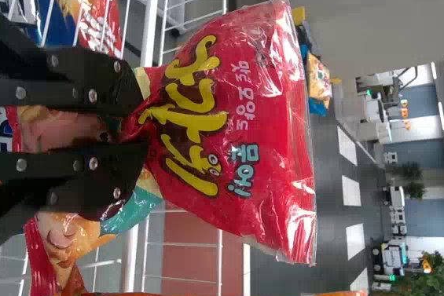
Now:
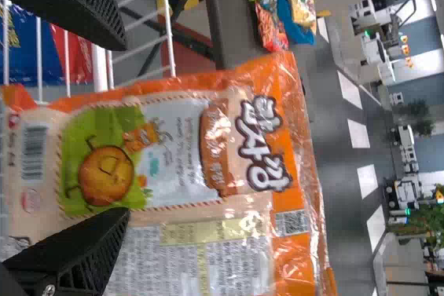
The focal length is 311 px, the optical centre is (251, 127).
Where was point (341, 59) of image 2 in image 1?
[342, 115]
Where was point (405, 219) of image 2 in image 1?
[389, 286]
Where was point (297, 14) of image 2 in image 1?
[313, 90]
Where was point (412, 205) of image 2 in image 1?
[397, 271]
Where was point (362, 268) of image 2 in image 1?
out of view
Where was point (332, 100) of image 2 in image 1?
[329, 155]
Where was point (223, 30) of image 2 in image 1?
hidden
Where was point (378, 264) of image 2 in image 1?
out of view
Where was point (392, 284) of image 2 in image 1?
out of view
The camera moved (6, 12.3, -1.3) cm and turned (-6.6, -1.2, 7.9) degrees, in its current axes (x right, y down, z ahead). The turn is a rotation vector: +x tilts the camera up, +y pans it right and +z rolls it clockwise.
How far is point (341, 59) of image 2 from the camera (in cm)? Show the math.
Same point in image 1: (342, 115)
Lens distortion: small
Without the rotation = (342, 115) rotated by (6.6, 1.2, -7.9) degrees = (345, 66)
Disparity in y = 66 - 59 = 7 px, too small to triangulate
Depth: about 569.1 cm
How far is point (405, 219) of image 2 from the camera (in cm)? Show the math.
Same point in image 1: (389, 286)
Lens distortion: small
Without the rotation = (389, 286) rotated by (6.6, 1.2, -7.9) degrees = (408, 225)
Disparity in y = 225 - 219 = 6 px, too small to triangulate
Depth: about 672.0 cm
